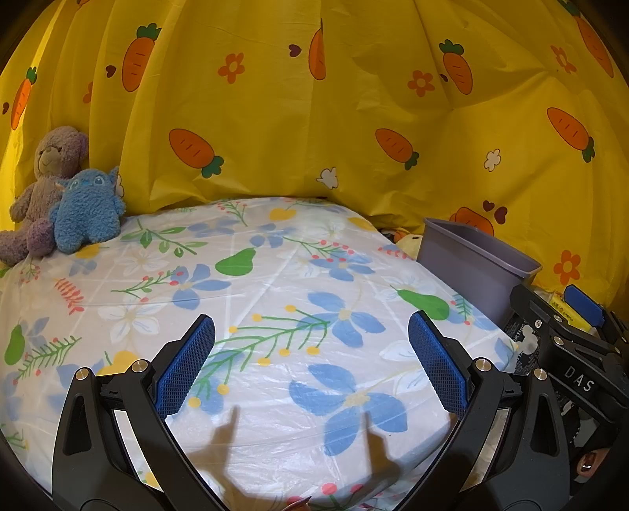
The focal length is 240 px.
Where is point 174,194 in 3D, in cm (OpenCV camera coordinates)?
(-32.2, -13.2, 48.9)

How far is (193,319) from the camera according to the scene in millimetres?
244

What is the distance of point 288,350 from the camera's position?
0.739 feet

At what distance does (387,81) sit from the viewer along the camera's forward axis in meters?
0.53

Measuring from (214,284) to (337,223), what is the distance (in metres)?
0.29

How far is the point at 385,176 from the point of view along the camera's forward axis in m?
0.67

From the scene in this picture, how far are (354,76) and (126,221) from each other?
69.0 centimetres

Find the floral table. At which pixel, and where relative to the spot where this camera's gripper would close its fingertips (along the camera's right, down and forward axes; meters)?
(274, 283), offset (-0.050, 0.011, 0.196)

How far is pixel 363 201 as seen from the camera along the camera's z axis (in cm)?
66.9

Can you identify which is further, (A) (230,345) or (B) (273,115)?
(B) (273,115)

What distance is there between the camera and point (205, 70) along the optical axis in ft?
1.35

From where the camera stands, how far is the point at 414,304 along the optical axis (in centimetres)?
31.0

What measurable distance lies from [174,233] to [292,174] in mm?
301

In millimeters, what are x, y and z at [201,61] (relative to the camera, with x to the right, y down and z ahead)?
(-262, -453, 392)

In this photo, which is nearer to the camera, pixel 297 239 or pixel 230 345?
pixel 230 345

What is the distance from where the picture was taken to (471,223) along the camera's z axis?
583 mm

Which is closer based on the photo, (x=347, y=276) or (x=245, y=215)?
(x=347, y=276)

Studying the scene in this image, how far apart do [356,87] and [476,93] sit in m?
0.35
